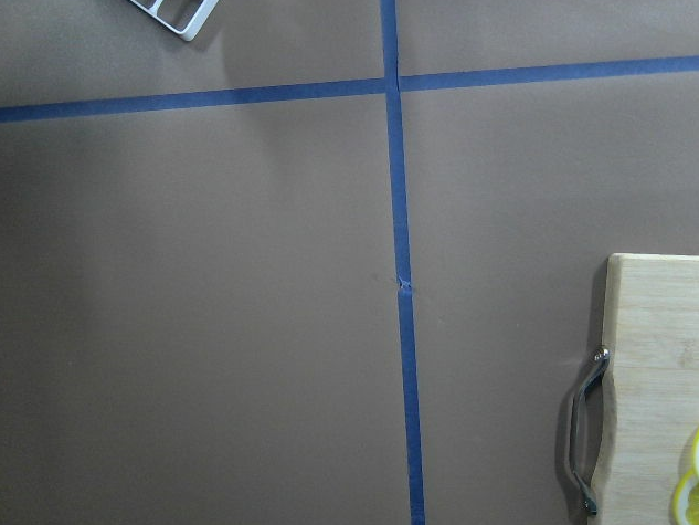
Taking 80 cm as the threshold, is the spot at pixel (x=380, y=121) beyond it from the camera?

no

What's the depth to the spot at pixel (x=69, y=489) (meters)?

It's about 0.379 m away.

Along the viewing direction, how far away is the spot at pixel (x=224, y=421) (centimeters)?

Roughly 37.1 cm.

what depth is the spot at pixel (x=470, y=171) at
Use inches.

13.9 in, roughly.

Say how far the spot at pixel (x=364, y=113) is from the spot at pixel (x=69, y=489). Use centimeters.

They're about 34.9 cm apart.

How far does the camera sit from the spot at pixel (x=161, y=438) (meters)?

Its depth is about 0.374 m.

